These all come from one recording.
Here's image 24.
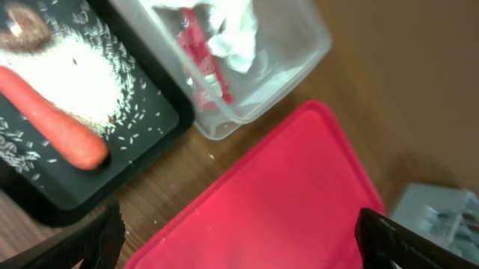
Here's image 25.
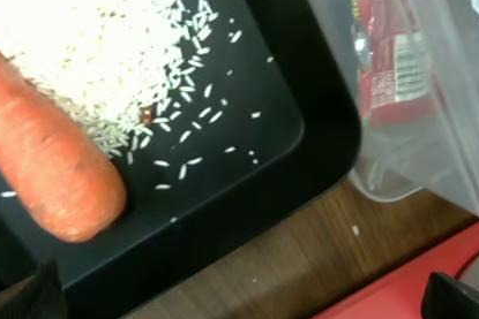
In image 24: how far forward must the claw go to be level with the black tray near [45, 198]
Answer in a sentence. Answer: The forward distance from the fingertips along the approach axis to the black tray near [45, 198] is 12 cm.
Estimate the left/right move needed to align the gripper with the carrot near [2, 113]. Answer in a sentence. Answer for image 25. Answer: The side-to-side move that centers the gripper on the carrot near [2, 113] is 9 cm to the left.
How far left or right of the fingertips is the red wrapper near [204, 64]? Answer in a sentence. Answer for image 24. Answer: Relative to the jaws, the side-to-side position of the red wrapper near [204, 64] is 5 cm to the left.
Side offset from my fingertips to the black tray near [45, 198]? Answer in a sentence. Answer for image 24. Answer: The lateral offset of the black tray near [45, 198] from the gripper fingertips is 20 cm to the left.
